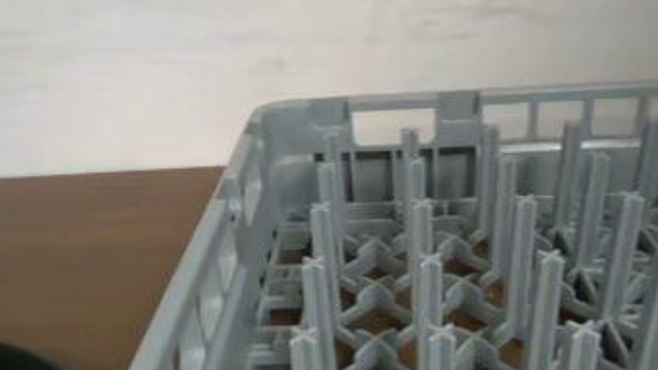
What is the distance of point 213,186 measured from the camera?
0.599m

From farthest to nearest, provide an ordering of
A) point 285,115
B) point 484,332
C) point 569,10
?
point 569,10
point 285,115
point 484,332

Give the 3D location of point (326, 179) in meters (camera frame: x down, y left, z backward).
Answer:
(-0.003, 0.002, -0.443)

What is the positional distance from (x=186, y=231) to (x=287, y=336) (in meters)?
0.188

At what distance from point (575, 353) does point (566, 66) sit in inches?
16.32

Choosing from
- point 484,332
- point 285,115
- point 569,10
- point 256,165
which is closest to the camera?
point 484,332

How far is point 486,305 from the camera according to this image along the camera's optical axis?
37.6cm

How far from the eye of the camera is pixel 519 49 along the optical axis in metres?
0.587

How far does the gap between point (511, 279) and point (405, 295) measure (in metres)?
0.076

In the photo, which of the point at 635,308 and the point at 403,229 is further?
the point at 403,229

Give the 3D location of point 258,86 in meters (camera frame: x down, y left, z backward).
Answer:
(-0.093, 0.067, -0.609)

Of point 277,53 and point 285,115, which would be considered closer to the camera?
point 285,115

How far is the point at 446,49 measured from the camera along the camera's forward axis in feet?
1.933

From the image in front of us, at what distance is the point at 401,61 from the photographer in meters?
0.595

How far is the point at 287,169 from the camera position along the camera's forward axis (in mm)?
488

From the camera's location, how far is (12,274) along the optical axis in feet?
1.587

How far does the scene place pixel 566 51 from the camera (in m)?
0.586

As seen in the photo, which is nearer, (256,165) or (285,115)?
(256,165)

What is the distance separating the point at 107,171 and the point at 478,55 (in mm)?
387

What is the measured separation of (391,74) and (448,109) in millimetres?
136

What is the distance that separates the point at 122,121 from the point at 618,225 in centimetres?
46.8

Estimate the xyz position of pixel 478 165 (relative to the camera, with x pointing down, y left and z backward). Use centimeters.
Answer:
(-1.4, -11.3, -47.5)

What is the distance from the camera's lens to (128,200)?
1.923ft
